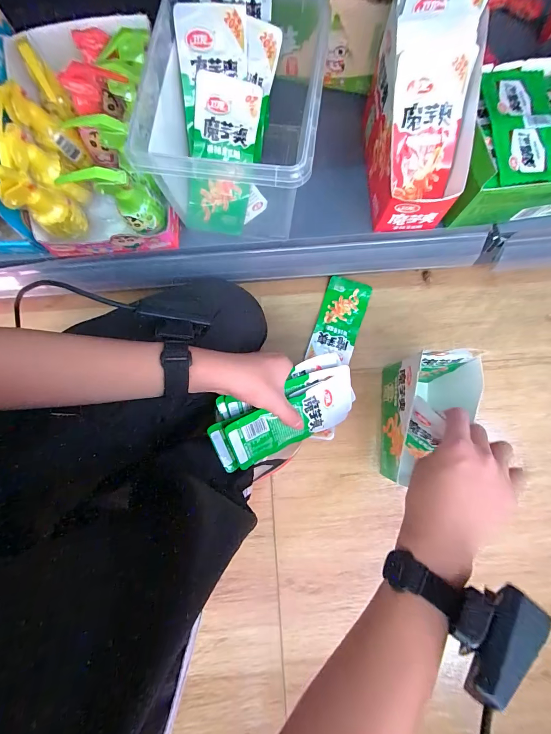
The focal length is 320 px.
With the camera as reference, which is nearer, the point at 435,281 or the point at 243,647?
the point at 243,647

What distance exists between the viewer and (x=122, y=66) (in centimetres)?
30.5

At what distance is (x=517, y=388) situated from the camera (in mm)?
497

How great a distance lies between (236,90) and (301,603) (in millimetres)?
646

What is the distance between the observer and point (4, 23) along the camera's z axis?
0.33 meters

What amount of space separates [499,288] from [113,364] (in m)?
0.58

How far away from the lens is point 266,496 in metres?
0.47

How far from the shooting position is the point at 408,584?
0.790 feet

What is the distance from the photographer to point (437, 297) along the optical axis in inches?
20.49

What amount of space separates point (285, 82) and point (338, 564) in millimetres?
667

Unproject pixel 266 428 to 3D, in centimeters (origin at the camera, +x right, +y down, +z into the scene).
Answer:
(-1.1, 7.4, 37.3)

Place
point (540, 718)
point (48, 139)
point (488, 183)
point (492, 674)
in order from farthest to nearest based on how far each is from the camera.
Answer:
point (540, 718) → point (48, 139) → point (488, 183) → point (492, 674)

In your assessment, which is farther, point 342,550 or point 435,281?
point 435,281

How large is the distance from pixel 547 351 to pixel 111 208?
0.67 meters

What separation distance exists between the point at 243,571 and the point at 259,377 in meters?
0.32

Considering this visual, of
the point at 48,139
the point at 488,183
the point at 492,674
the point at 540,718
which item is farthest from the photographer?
the point at 540,718

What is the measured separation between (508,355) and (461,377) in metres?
0.11

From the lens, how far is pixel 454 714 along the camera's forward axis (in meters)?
0.42

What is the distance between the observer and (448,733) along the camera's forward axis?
0.41 m

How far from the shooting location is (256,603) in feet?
1.47

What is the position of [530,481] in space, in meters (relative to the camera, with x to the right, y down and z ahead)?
(0.380, 0.172, 0.473)

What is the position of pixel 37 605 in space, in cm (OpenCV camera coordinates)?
(-18.9, 19.0, 24.8)
